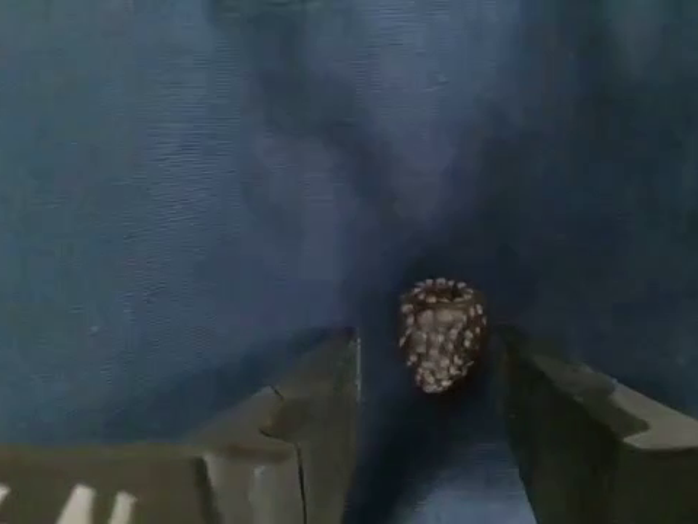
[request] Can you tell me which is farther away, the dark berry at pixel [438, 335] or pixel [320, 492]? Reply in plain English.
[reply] I'd go with the dark berry at pixel [438, 335].
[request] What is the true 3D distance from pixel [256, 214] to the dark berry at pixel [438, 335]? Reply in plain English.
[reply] Roughly 0.045 metres.
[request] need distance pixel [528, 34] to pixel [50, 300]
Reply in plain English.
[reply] Straight line: 0.109 metres.
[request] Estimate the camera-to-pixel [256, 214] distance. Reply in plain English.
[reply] About 0.099 metres from the camera.
